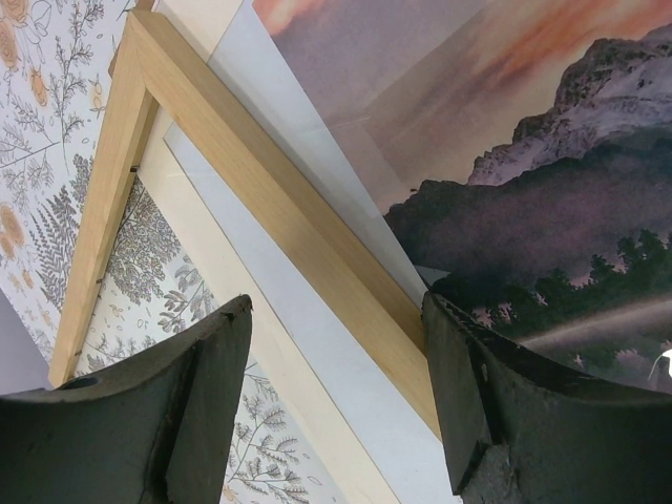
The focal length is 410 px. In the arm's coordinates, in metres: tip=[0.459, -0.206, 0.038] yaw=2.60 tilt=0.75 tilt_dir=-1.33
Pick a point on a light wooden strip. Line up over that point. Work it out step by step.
Light wooden strip: at (341, 270)
Where the gripper would land: (349, 298)
Gap right in the picture ~ -0.003 m
Gap up in the picture ~ 0.011 m
Picture right, in the arm's axes = (cos(yaw), sin(yaw)) = (cos(2.60), sin(2.60)) = (-0.857, 0.516)
Picture up, in the arm's axes = (-sin(yaw), cos(yaw)) = (-0.516, -0.857)
Move = gap right * picture right + gap up * picture up = -0.003 * (-0.857, 0.516) + 0.011 * (-0.516, -0.857) = (-0.003, -0.011) m
Target = tip + move = (0.459, -0.206) + (-0.003, -0.011) = (0.456, -0.217) m
Length of the move = sqrt((-0.003)**2 + (-0.011)**2) = 0.011 m
Lined up before moving (within 0.02 m)? 0.011 < 0.02, so yes
